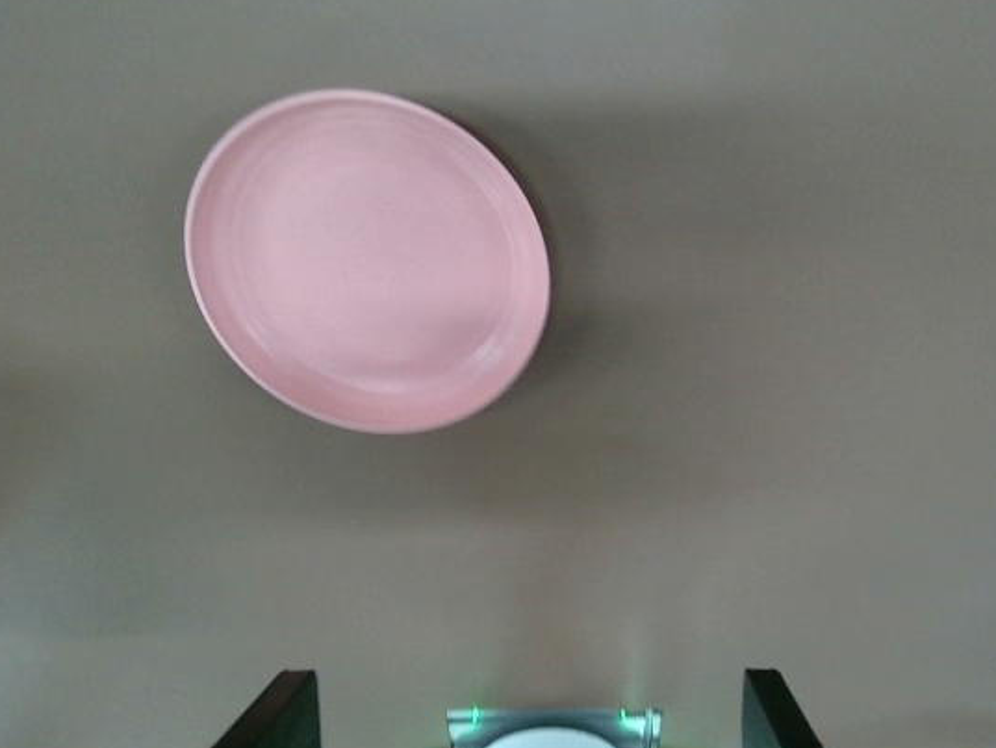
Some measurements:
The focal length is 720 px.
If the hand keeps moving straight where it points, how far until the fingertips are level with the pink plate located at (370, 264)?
It's 265 millimetres.
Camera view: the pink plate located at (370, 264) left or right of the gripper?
Looks like left.
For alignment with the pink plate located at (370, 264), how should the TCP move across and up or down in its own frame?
Move 112 millimetres to the left and 126 millimetres up.
